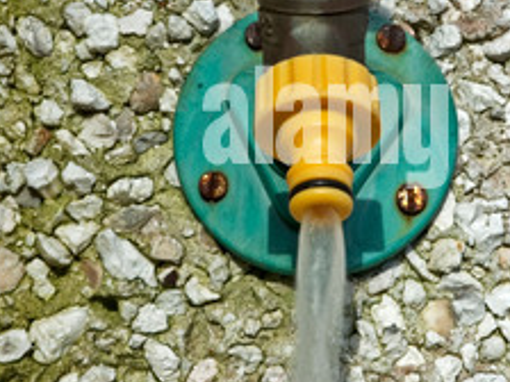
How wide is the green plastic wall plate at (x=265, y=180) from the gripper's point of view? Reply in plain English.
Just about 10.0cm.
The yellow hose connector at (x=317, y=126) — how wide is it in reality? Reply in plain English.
Probably around 4.0cm.
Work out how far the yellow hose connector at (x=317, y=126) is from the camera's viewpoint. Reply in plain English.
Depth: 78.2cm.
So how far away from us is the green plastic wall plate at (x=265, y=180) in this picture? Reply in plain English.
It's roughly 85.1cm from the lens.
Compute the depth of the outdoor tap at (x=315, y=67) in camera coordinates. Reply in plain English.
Estimated at 78.7cm.
